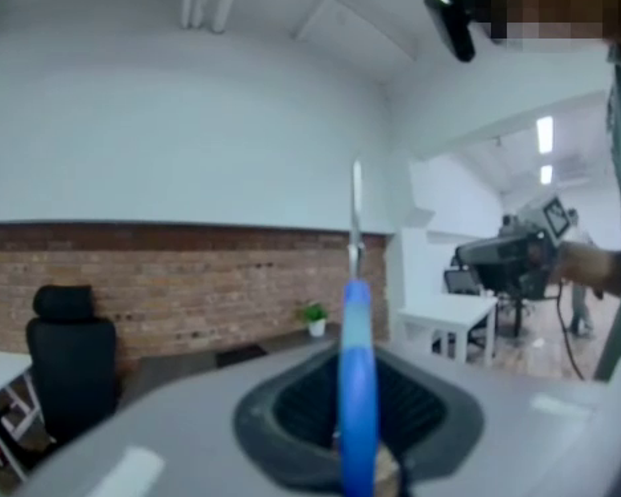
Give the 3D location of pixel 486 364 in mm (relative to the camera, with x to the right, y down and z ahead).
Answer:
(1568, 1114, 1261)

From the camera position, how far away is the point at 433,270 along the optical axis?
2.055m

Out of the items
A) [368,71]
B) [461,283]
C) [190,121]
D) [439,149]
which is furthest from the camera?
[461,283]

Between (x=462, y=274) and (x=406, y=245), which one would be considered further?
(x=462, y=274)

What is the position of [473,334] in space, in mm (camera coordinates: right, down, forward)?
(1781, 998, 1695)

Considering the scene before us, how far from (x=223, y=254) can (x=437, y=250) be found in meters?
2.269

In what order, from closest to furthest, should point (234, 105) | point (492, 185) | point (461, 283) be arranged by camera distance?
point (234, 105), point (461, 283), point (492, 185)

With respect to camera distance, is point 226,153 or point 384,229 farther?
point 384,229

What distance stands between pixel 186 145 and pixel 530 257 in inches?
49.98

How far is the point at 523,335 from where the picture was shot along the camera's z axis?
158.3 cm

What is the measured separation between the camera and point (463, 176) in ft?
8.524

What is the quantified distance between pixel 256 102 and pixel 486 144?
3.727m

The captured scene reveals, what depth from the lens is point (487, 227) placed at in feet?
10.055

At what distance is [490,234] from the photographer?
3.161m

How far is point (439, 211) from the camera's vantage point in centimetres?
200.1

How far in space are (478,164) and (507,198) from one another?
2.367 m

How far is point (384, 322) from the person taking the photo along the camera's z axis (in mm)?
1627

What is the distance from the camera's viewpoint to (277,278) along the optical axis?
1210mm

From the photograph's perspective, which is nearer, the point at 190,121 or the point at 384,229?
the point at 190,121

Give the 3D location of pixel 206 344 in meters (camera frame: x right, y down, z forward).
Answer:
(-0.567, 0.506, 0.986)

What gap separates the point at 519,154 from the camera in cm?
244.9

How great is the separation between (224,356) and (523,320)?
382.6cm

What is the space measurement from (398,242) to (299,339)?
1090 millimetres
